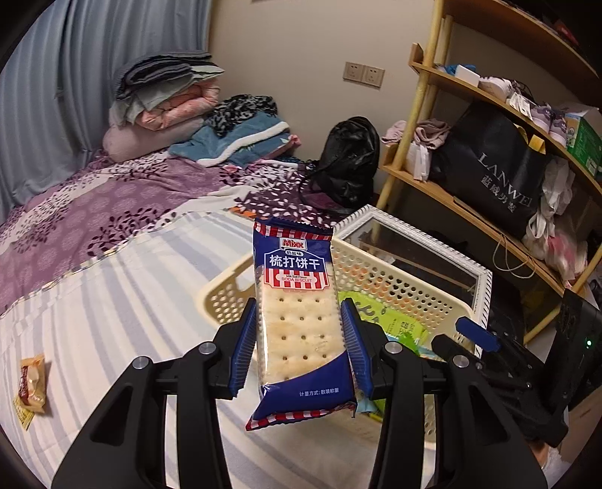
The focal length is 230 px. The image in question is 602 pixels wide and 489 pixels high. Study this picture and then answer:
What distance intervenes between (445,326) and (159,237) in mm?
567

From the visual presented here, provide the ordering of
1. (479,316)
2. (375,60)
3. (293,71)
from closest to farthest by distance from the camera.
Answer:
(479,316) → (375,60) → (293,71)

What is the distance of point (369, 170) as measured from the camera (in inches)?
27.84

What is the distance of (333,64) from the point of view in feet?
2.472

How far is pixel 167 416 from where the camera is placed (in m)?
0.185

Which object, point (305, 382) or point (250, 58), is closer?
point (305, 382)

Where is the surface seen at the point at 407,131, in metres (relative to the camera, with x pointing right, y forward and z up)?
(0.282, 0.498, 0.300)

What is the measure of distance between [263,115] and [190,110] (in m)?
0.376

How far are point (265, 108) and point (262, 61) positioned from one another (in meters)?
0.299

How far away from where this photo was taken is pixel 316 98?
890mm

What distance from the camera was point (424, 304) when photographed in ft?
0.880

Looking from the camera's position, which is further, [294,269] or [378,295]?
[378,295]

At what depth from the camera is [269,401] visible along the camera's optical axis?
83mm

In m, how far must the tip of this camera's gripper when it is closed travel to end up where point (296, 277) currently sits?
0.020

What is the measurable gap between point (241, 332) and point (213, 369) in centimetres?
2.3

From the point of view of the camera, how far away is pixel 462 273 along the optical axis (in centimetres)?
46.3

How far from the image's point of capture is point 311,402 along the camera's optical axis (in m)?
0.085

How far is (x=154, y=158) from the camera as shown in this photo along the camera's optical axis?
2.958ft

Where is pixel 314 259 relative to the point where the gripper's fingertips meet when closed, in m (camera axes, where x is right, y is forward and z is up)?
(0.009, 0.002, 0.028)

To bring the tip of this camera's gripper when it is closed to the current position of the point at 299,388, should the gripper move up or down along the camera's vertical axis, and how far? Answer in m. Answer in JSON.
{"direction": "down", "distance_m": 0.027}

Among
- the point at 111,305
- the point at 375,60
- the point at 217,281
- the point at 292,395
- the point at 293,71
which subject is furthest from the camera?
the point at 293,71

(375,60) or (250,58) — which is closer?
(375,60)

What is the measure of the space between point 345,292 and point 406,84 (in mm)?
804

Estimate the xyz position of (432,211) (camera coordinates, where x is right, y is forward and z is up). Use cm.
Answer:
(52.3, 79.5, 13.9)

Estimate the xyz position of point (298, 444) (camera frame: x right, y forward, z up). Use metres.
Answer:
(0.000, 0.187, -0.218)

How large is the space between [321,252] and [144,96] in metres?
1.142

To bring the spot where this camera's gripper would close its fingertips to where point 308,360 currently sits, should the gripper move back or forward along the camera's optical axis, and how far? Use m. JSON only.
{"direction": "back", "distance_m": 0.034}
